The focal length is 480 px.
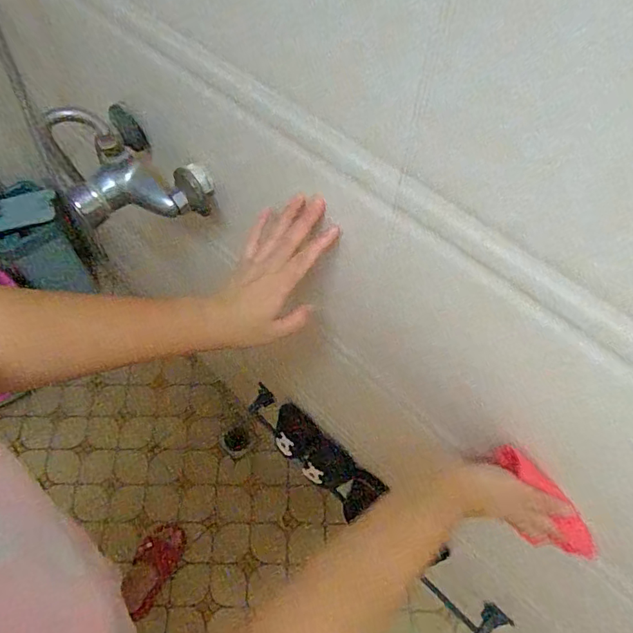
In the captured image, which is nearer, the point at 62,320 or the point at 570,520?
the point at 62,320

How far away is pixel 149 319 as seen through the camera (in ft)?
1.484

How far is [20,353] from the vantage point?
39.6 centimetres

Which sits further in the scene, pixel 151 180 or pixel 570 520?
pixel 151 180

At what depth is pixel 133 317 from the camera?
44.6cm

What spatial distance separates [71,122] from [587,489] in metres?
0.638

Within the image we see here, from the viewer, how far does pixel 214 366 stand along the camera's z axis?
484 millimetres

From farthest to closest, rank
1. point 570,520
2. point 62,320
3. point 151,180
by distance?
point 151,180
point 570,520
point 62,320

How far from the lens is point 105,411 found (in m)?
0.441

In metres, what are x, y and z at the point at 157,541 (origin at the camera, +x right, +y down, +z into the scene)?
(-0.154, 0.217, 0.442)

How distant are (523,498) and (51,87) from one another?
2.217 feet

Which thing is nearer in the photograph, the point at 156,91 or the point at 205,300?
the point at 205,300

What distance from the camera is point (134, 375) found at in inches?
17.77

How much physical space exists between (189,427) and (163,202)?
0.880 feet

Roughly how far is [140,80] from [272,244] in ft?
0.887

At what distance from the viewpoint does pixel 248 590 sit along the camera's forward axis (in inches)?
17.44

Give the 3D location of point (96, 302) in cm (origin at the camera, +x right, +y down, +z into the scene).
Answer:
(-20.3, -1.2, 43.2)

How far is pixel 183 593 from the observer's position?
43.2cm

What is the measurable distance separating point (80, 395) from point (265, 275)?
20.5cm

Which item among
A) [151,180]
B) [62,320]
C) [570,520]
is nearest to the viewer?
[62,320]

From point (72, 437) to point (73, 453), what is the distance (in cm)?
1.5

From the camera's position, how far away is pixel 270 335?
1.581ft

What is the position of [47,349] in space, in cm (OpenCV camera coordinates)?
(-23.7, 3.0, 40.8)
